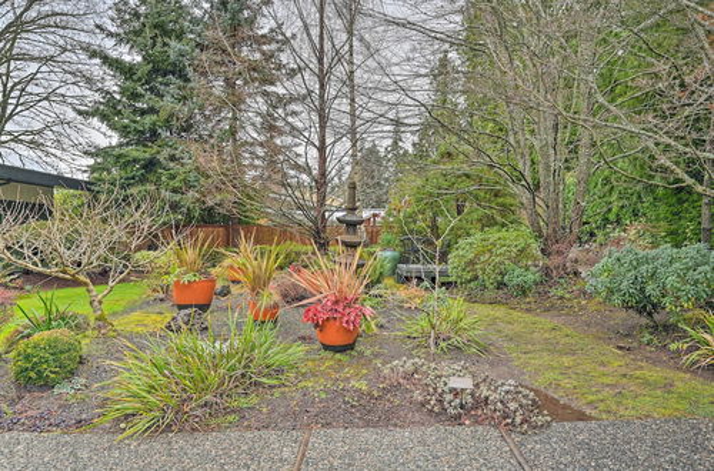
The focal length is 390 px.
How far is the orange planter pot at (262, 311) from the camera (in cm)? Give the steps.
Edges: (248, 310), (279, 313)
Actual span ≈ 39.1 cm
Apparent span = √((279 − 248)² + (313 − 310)²) = 31 px
Distance from the camera = focal length × actual span ÷ apparent span = 390 × 39.1 ÷ 31 = 491.9 cm
